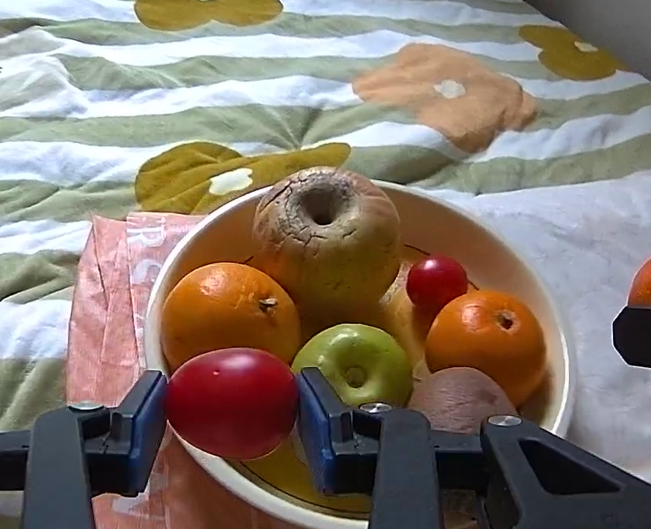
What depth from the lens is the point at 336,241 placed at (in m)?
0.255

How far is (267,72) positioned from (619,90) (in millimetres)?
613

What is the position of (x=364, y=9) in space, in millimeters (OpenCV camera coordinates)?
(85, -473, 1025)

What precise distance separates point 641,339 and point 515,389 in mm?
97

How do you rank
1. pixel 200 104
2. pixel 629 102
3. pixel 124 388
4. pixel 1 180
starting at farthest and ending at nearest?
pixel 629 102
pixel 200 104
pixel 1 180
pixel 124 388

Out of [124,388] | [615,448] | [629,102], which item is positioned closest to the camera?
[124,388]

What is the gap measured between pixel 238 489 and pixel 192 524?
0.038m

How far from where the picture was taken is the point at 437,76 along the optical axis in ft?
2.902

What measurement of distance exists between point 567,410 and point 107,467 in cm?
20.7

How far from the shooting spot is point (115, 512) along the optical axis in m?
0.208

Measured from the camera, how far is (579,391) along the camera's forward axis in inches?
11.36

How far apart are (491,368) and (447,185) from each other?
1.667ft

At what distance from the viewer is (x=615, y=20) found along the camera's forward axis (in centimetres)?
116.6

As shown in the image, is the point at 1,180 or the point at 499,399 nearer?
the point at 499,399

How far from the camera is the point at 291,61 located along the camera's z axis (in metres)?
0.868

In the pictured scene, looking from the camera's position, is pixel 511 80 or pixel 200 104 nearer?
pixel 200 104

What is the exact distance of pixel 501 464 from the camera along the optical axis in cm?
8.9

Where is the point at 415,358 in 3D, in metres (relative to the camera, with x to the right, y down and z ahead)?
(0.045, 0.046, 0.286)

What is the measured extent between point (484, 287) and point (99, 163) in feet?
1.718

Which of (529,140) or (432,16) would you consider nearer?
(529,140)

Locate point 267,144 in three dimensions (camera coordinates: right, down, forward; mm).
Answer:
(-73, -153, 734)

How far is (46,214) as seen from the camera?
0.604 m

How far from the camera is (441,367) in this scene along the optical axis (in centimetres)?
25.1
